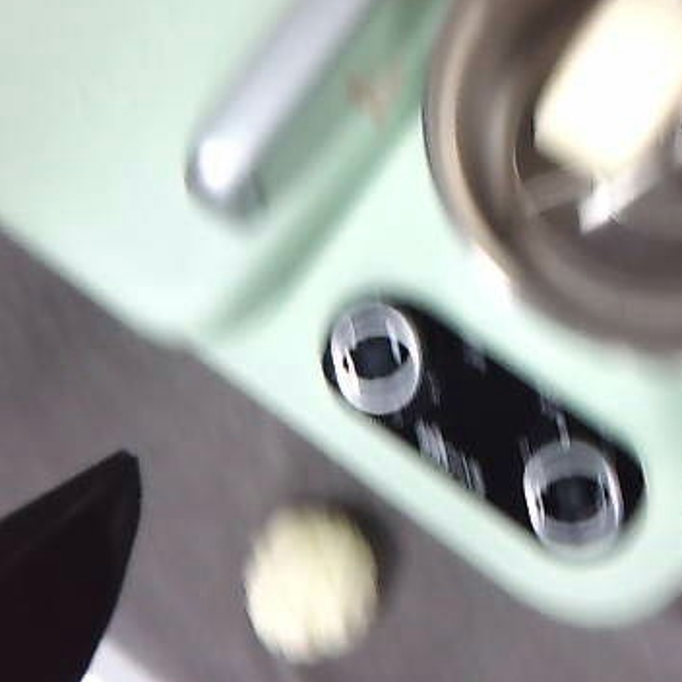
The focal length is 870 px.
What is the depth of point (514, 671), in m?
0.369
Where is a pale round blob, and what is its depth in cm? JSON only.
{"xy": [312, 584], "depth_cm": 35.5}
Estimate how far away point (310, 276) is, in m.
0.334
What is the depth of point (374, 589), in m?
0.373
